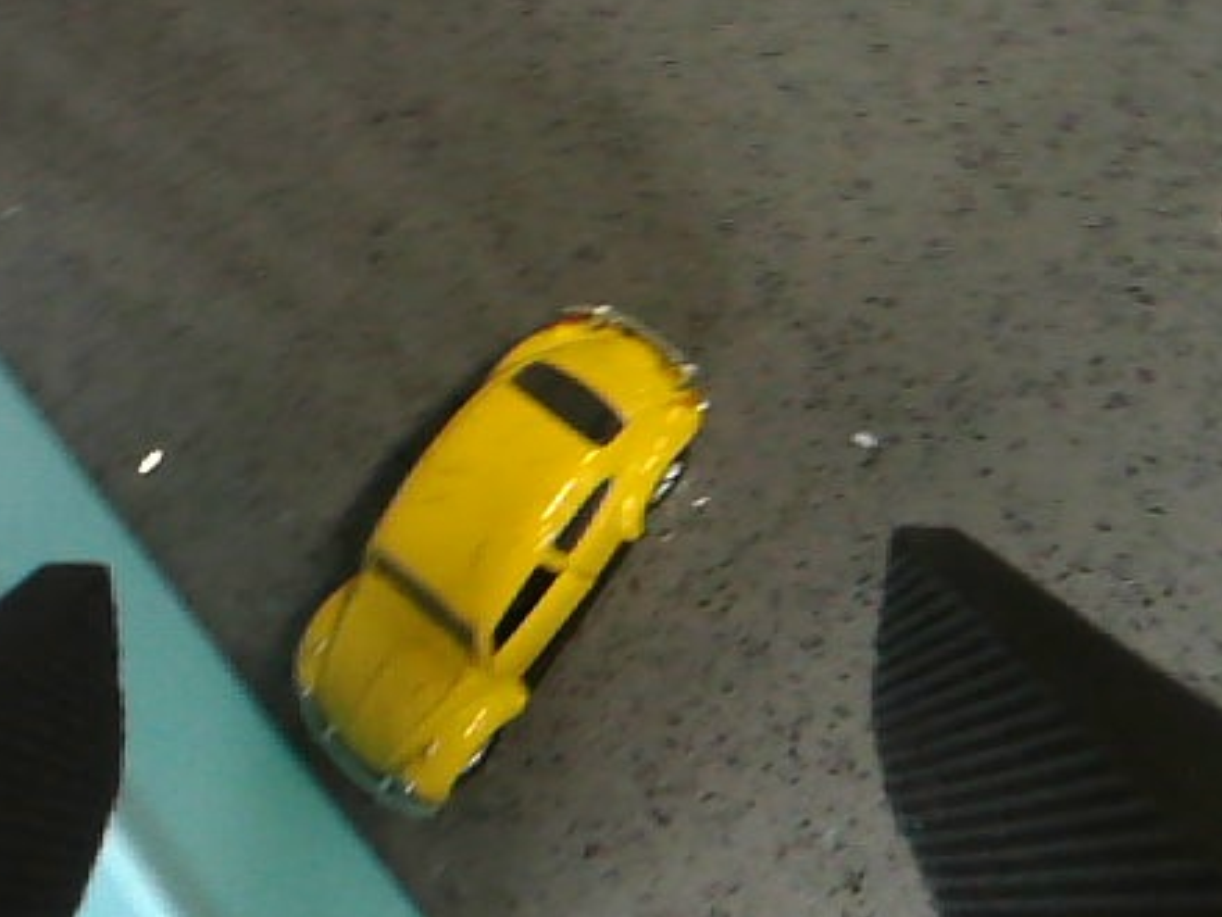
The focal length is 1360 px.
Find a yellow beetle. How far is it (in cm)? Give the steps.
Pixel: (512, 518)
Edges: (344, 771), (644, 329)
Span in the image = sqrt((644 - 344)**2 + (771 - 329)**2) = 534 px
True span ~ 11.7 cm
Depth = focal length * true span / span in the image = 1360 * 11.7 / 534 = 29.8 cm
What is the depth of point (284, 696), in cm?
32.4
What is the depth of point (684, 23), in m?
0.342
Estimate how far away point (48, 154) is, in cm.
39.2
